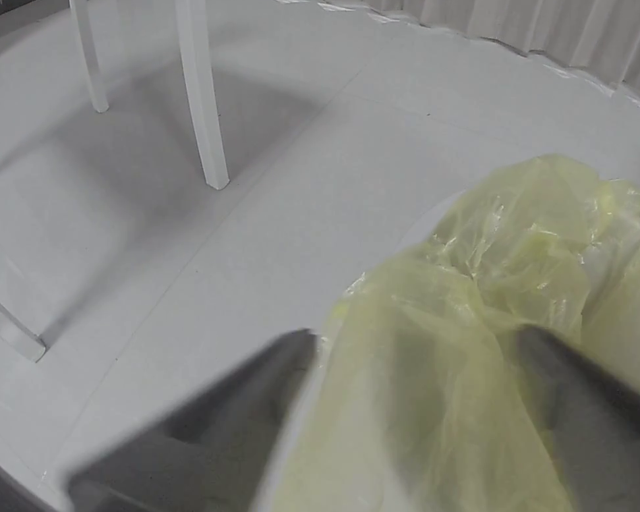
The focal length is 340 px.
The range from the camera to point (290, 283) is forty-four centimetres.
The scene depth at point (582, 8) is seventy-one centimetres.
Point (607, 131) is at a depth of sixty-six centimetres.
